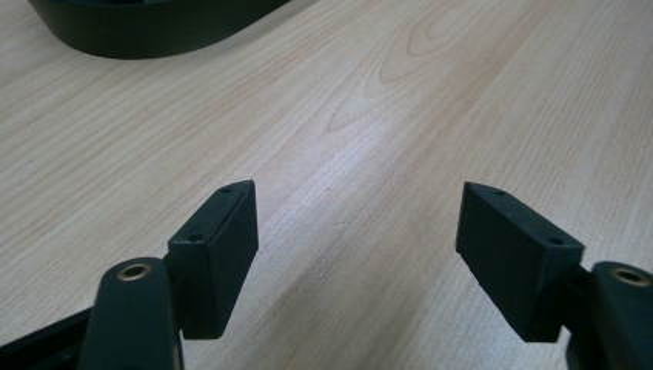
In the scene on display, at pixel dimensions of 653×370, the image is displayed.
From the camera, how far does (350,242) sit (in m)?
0.133

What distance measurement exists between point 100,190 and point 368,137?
12.2 cm

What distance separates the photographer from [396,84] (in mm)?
183

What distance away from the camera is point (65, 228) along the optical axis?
0.134 m

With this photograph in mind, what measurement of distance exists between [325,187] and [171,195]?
0.066 m

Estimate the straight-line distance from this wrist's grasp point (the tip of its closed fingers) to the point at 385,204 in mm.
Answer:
32

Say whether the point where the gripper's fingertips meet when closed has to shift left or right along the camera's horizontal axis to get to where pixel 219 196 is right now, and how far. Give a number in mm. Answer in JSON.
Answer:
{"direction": "left", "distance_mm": 38}

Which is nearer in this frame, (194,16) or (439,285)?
(439,285)

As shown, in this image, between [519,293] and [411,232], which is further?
[411,232]

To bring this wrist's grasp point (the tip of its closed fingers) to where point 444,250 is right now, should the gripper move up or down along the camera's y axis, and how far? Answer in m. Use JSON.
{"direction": "down", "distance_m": 0.018}

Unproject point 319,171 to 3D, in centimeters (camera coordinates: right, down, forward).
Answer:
(-0.3, -0.6, 15.1)

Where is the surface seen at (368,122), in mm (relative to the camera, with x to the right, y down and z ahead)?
(21, -31, 167)

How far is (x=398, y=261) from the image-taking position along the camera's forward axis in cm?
12.9

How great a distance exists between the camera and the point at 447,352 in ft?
0.366

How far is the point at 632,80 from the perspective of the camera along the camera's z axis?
184 mm

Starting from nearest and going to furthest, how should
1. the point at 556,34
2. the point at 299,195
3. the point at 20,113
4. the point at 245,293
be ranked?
the point at 245,293 < the point at 299,195 < the point at 20,113 < the point at 556,34

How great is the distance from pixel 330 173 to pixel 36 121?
0.150 metres

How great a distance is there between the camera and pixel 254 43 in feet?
0.661

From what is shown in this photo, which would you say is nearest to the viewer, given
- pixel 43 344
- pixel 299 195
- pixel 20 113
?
pixel 43 344

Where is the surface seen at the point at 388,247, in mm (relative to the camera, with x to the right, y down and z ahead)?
(24, 24, 132)

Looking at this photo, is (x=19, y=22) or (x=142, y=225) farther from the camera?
(x=19, y=22)

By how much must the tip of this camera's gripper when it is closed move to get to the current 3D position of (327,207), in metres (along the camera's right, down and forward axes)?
(-0.009, 0.002, 0.028)

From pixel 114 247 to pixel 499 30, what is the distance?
9.51 inches

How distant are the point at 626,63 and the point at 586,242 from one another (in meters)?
0.130

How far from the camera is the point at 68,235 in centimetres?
13.3

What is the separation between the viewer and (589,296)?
61 mm

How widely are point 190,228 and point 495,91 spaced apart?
0.172 metres
